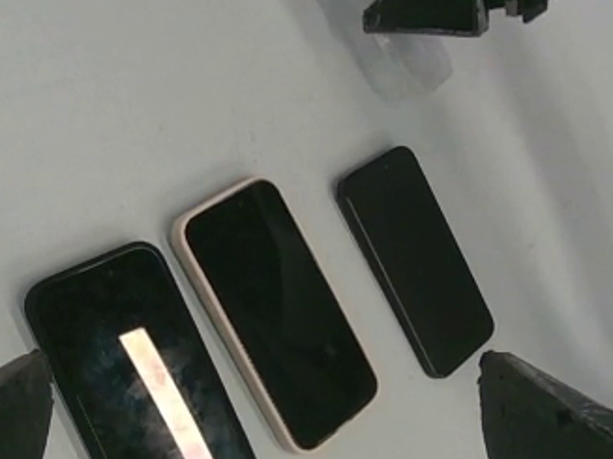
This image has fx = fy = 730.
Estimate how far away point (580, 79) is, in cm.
62.6
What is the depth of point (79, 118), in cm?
37.7
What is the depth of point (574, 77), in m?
0.62
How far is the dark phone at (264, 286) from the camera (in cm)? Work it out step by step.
True span: about 14.5 cm
Endpoints: (219, 201), (339, 428)
Span in pixels = sqrt((339 - 219)^2 + (428 - 201)^2) = 257 px
Distance from the camera = focal length * true span / span in pixels = 730 * 14.5 / 257 = 41.2 cm
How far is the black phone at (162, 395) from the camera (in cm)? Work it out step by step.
True span: about 7.6 cm
Endpoints: (78, 434), (214, 371)
Span in pixels = sqrt((214 - 78)^2 + (434 - 371)^2) = 150 px
Distance from the camera = focal length * true span / span in pixels = 730 * 7.6 / 150 = 37.0 cm
